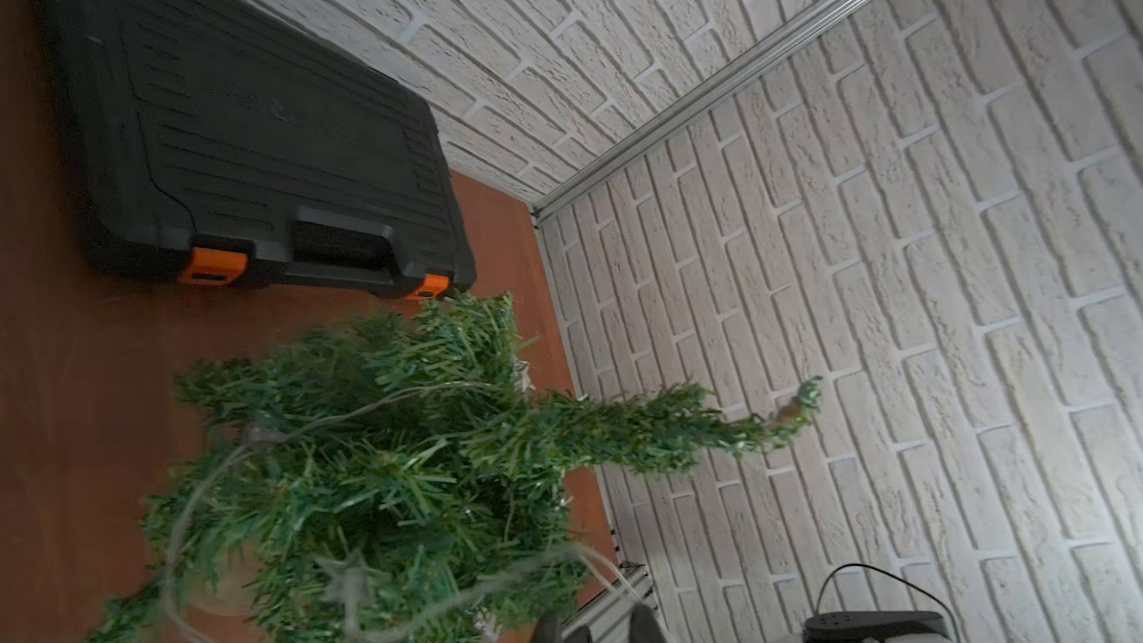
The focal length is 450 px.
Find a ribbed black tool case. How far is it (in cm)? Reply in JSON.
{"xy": [258, 160], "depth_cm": 41.3}
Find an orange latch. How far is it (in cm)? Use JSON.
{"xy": [213, 268], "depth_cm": 37.8}
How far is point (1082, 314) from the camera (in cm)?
54.2
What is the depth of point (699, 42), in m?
0.697
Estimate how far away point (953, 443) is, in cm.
61.1
